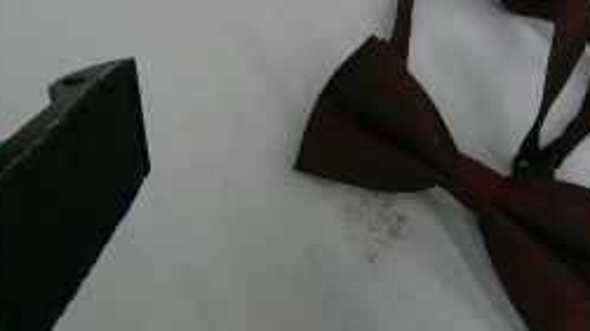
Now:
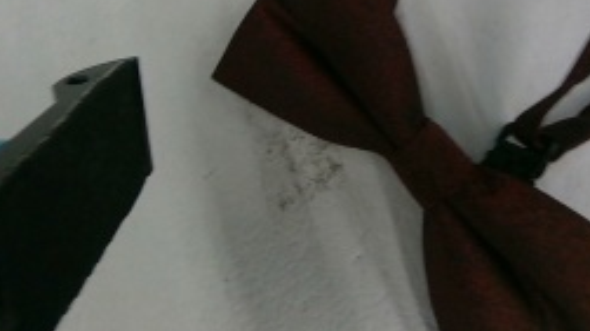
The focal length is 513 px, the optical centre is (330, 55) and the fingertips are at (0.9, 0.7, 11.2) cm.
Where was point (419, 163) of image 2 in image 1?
[467, 179]
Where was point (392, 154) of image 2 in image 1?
[445, 179]
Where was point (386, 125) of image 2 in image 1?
[435, 158]
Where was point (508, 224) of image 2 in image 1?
[543, 205]
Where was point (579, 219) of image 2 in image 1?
[588, 190]
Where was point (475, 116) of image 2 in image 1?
[491, 155]
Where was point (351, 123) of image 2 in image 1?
[407, 168]
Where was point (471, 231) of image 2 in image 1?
[519, 223]
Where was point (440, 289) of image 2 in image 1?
[512, 279]
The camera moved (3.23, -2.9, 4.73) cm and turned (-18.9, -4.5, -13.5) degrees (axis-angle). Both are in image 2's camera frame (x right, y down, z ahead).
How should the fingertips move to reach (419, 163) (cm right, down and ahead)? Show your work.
Match in image 1: (467, 179)
Lens distortion: small
With the camera's turn undone = (467, 179) rotated by (18.9, 4.5, 13.5) degrees = (493, 42)
Shift in y = 42 - 163 = -121 px
Pixels from centre = 42 - 55 = -13 px
Depth = (focal length · move down - pixels from centre · move ahead) / shift = (513 · (-2.9) - (-13) · 4.73) / (-121) = (-1487.7 - (-61.49)) / (-121) = -1426.21 / (-121) = 11.8 cm
Right of the camera = (x - centre x) · depth / focal length = (419 - 330) · 11.8 / 513 = 2.0 cm
Down from the camera = (y - centre y) · depth / focal length = (163 - 55) · 11.8 / 513 = 2.5 cm
Offset = (right, down, depth) - fingertips = (2.0, 2.5, 11.8) - (0.9, 0.7, 11.2) = (1.1, 1.8, 0.6) cm
Between the fingers? no
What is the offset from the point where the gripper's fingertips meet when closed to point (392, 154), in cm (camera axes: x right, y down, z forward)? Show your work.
Match in image 1: (445, 179)
Lens distortion: small
With the camera's turn undone = (445, 179) rotated by (18.9, 4.5, 13.5) degrees = (471, 37)
Shift in y = 37 - 154 = -117 px
Pixels from centre = 37 - 55 = -18 px
Depth = (focal length · move down - pixels from centre · move ahead) / shift = (513 · (-2.9) - (-18) · 4.73) / (-117) = (-1487.7 - (-85.14)) / (-117) = -1402.56 / (-117) = 12.0 cm
Right of the camera = (x - centre x) · depth / focal length = (392 - 330) · 12.0 / 513 = 1.5 cm
Down from the camera = (y - centre y) · depth / focal length = (154 - 55) · 12.0 / 513 = 2.3 cm
Offset = (right, down, depth) - fingertips = (1.5, 2.3, 12.0) - (0.9, 0.7, 11.2) = (0.6, 1.6, 0.8) cm
Between the fingers? no
